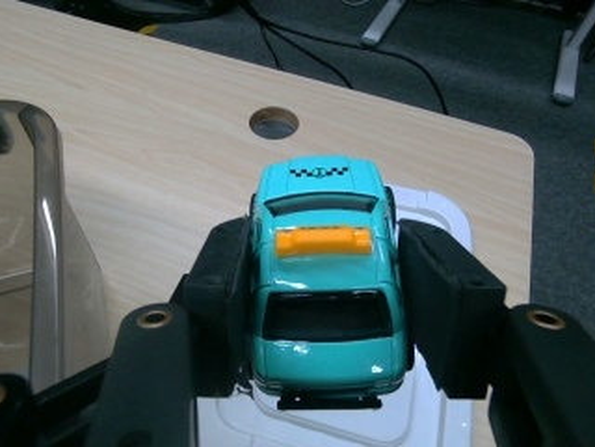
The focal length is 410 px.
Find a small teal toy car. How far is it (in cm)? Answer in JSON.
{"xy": [330, 339], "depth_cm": 8.4}
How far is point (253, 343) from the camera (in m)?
0.086
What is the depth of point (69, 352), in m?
0.156
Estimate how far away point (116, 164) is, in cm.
36.3
